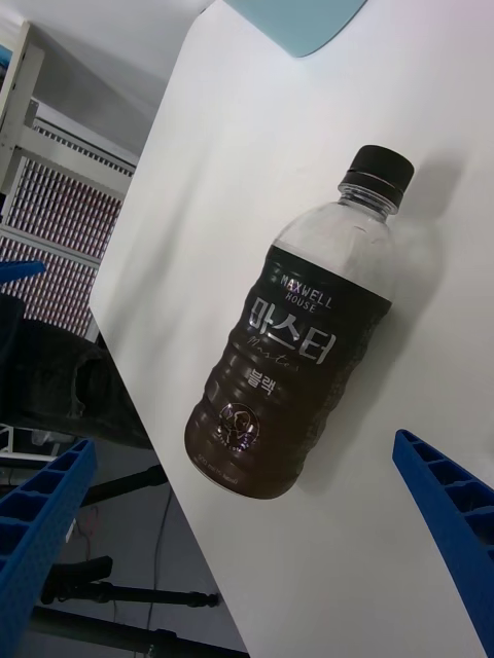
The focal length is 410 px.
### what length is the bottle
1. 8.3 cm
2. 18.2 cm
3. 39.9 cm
2

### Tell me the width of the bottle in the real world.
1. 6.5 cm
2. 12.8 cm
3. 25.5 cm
1

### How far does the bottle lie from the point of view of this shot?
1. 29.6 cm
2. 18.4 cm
2

